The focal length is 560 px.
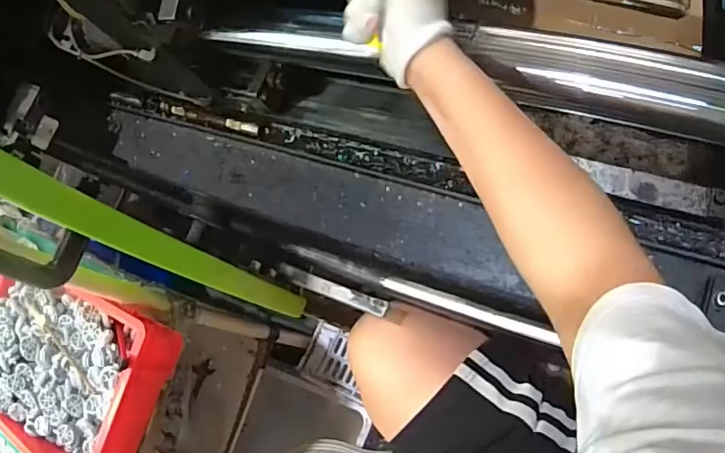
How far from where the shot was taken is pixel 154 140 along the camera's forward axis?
75.7cm

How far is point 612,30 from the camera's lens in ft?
2.48

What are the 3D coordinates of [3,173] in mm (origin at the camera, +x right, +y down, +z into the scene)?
(-194, -24, 259)

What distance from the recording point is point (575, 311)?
1.214 ft

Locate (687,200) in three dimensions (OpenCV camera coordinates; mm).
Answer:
(312, -11, 467)

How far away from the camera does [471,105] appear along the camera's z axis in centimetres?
37.5

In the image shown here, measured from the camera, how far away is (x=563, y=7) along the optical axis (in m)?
0.79

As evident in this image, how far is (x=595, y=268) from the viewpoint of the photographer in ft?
1.18

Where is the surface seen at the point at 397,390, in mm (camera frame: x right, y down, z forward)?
(39, 165, 546)

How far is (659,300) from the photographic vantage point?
306 mm

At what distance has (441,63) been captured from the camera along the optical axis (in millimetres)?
382

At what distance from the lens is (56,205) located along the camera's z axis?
301 mm
